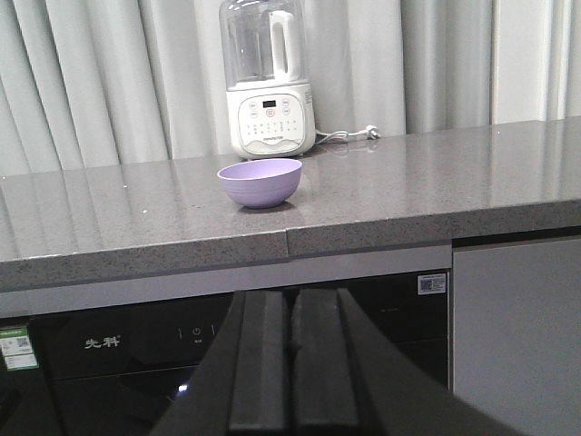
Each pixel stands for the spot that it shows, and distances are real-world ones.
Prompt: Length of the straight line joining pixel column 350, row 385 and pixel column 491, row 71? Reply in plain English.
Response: As the crow flies, pixel column 350, row 385 to pixel column 491, row 71 is 127.4 cm.

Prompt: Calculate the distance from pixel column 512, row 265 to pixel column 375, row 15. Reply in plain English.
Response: Measured point to point, pixel column 512, row 265 and pixel column 375, row 15 are 75.4 cm apart.

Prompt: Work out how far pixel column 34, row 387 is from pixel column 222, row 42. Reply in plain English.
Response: Measured in 3D, the distance from pixel column 34, row 387 to pixel column 222, row 42 is 79.2 cm.

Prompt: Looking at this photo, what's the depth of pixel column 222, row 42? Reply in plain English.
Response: Pixel column 222, row 42 sits 106.3 cm from the camera.

